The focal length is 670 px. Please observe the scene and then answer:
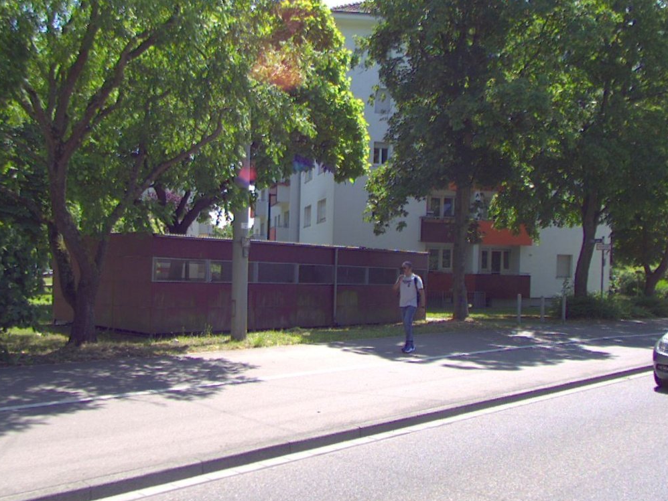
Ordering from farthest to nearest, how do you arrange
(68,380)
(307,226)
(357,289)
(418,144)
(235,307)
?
1. (307,226)
2. (418,144)
3. (357,289)
4. (235,307)
5. (68,380)

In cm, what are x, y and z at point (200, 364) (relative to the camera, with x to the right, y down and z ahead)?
(-202, 166, 987)

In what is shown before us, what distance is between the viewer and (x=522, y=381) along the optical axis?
10.1 metres

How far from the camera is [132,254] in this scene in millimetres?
14897

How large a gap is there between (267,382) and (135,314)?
23.4 ft

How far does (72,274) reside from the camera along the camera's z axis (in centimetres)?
1125

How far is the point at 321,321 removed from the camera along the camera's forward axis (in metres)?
18.8

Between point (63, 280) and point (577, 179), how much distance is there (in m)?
22.2

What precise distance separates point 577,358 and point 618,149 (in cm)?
1160

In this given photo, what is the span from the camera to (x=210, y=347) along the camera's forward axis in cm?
1166

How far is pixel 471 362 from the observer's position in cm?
1180

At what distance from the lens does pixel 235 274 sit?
13.6 meters

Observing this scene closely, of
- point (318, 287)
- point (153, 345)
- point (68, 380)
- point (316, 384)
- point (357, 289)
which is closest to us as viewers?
point (68, 380)

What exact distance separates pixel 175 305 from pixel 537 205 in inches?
691

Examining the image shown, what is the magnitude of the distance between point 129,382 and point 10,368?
187 centimetres

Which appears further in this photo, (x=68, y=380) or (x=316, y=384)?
(x=316, y=384)

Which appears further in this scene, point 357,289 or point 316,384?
point 357,289

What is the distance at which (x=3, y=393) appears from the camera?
681 cm

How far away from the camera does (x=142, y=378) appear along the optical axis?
8274 mm

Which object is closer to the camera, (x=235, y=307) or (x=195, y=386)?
(x=195, y=386)

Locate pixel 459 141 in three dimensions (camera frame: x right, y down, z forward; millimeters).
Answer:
(3648, -3111, 21145)

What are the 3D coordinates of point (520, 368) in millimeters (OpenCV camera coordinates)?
(2940, 1851, 11384)

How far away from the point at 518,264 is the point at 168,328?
86.6 feet
